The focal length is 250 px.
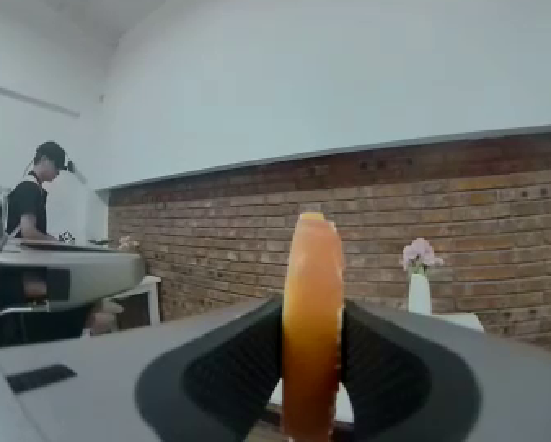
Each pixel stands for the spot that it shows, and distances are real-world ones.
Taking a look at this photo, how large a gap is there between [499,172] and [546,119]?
0.854 ft

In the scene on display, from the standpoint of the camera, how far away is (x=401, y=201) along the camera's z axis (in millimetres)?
888

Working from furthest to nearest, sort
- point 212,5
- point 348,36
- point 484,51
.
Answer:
1. point 212,5
2. point 348,36
3. point 484,51

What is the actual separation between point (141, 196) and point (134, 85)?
0.910 metres

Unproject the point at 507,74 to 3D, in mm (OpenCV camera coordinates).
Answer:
(804, -498, 529)

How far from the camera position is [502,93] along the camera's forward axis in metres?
0.550

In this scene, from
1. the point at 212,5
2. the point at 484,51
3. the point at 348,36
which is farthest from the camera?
the point at 212,5

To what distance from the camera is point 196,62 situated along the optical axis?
4.399 ft

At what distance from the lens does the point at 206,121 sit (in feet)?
4.136

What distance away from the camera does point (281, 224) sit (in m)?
1.179

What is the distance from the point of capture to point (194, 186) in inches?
59.12

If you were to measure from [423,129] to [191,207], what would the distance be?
51.93 inches

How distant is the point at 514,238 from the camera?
0.656m

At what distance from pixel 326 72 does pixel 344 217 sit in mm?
629

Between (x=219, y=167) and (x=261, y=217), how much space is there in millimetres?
330

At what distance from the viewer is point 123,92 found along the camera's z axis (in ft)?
6.118

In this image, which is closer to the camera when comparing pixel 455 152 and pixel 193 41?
pixel 455 152

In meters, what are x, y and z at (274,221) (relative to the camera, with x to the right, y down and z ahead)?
(-0.005, 0.001, 1.198)

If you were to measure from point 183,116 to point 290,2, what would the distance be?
88.6 cm

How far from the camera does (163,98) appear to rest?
1.497 meters

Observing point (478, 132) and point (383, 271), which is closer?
point (478, 132)

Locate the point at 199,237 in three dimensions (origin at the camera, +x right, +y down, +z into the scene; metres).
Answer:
(-0.447, 0.100, 1.471)

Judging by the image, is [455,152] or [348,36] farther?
[348,36]
